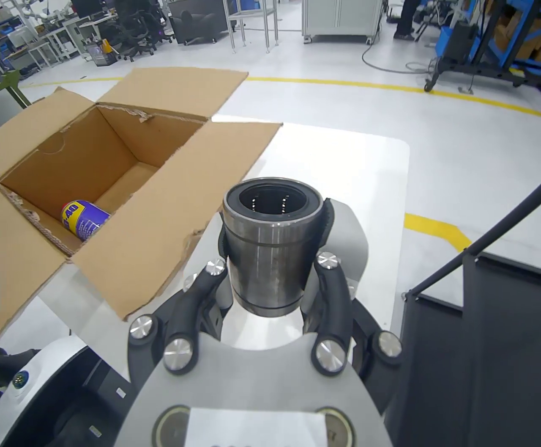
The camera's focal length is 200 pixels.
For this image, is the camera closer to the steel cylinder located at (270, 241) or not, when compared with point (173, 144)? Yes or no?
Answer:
yes
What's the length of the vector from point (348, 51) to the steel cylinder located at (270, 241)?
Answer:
3.352 meters
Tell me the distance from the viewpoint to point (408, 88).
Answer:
1.736 meters, roughly.
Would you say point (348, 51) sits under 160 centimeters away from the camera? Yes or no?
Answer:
no
